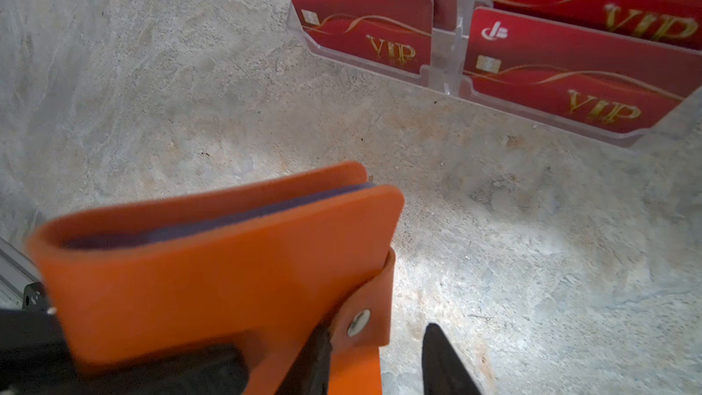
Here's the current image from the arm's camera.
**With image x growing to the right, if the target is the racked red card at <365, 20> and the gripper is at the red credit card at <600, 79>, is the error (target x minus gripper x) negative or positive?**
negative

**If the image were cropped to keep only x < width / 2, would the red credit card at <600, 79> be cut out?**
yes

